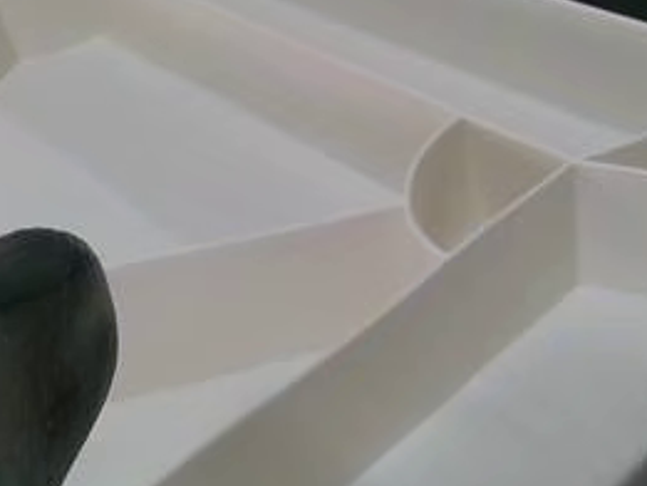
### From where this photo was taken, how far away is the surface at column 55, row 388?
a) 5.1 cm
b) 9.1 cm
b

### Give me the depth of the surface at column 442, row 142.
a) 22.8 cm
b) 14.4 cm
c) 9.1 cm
a

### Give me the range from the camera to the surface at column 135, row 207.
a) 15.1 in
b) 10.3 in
b

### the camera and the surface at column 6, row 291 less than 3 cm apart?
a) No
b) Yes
a

